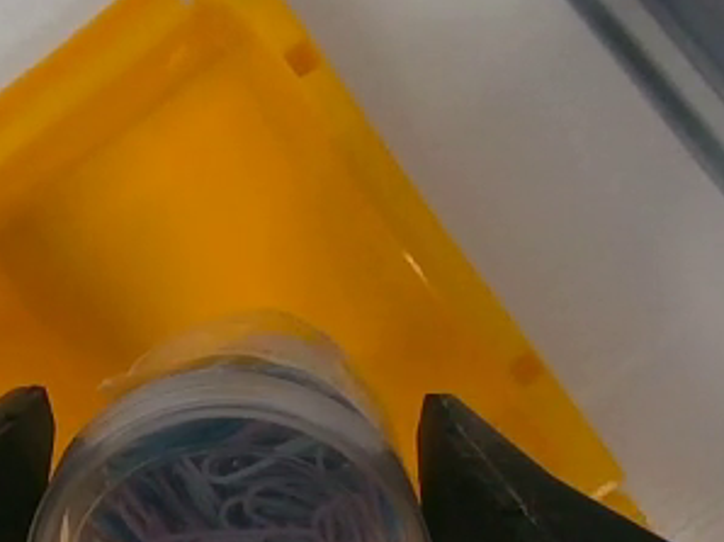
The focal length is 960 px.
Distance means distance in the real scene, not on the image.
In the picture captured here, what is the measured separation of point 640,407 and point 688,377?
0.018 m

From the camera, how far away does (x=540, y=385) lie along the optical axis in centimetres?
22.6

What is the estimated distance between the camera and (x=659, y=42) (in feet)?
1.045

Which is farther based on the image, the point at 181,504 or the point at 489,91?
the point at 489,91

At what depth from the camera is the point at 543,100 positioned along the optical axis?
31.0cm

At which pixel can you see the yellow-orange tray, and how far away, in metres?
(176,193), 0.295 metres

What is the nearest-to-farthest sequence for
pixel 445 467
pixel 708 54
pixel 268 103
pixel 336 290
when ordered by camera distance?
1. pixel 445 467
2. pixel 268 103
3. pixel 336 290
4. pixel 708 54

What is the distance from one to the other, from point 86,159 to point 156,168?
2.2 cm

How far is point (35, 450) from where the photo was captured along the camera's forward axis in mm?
134

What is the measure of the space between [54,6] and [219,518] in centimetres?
21.7

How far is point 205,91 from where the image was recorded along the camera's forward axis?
0.966 feet

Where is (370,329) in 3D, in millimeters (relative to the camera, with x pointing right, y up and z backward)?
(2, -18, -298)

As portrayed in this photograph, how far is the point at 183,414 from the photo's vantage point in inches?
5.09

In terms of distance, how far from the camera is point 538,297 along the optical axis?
0.305 m

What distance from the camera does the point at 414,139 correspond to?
30.4cm

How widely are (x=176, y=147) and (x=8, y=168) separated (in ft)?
0.182

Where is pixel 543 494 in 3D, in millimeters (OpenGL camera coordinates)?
(19, -24, -103)

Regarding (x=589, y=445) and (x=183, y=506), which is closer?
(x=183, y=506)
